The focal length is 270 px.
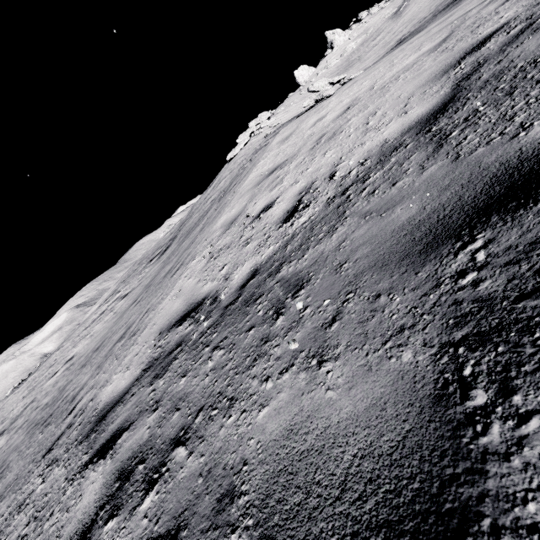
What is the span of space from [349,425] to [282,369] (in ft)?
2.01

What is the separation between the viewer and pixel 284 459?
43.4 inches

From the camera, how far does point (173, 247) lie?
675 inches

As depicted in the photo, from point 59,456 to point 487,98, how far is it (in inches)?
266

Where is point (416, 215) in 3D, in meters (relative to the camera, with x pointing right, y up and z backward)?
(0.97, 0.36, -1.80)

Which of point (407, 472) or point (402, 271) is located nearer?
point (407, 472)

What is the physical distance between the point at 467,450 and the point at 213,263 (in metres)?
4.67

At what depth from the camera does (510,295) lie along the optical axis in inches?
37.3

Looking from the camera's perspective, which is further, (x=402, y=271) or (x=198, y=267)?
(x=198, y=267)

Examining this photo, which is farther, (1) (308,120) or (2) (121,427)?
(1) (308,120)

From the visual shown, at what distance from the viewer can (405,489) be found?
0.75m

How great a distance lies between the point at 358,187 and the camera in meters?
3.21

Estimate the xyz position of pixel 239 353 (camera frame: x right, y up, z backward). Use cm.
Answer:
(-24, -66, -214)

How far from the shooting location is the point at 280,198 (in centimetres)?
500

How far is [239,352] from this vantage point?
2160 millimetres

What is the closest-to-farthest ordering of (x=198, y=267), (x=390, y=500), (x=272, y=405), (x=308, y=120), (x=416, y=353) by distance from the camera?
(x=390, y=500)
(x=416, y=353)
(x=272, y=405)
(x=198, y=267)
(x=308, y=120)

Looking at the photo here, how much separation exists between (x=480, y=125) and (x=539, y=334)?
2.07 m

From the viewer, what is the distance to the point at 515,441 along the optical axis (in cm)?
67

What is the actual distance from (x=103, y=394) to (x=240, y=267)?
3060 mm

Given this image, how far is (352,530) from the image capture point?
0.77 metres

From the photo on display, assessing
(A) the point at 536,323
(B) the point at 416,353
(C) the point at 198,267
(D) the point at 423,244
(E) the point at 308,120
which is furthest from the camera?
(E) the point at 308,120

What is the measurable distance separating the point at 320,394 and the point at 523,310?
81 cm

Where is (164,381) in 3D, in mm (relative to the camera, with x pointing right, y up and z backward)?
(-1157, -1221, -2949)
